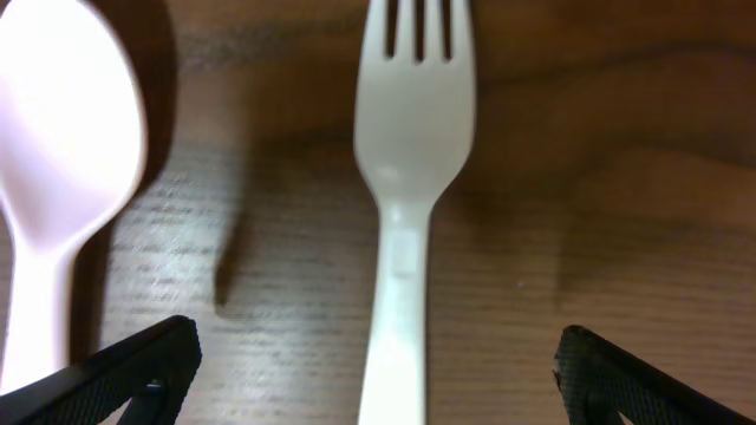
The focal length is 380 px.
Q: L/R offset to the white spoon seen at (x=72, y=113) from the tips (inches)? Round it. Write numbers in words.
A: Three inches left
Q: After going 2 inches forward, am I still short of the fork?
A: No
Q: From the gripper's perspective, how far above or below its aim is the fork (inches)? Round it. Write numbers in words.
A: Two inches up
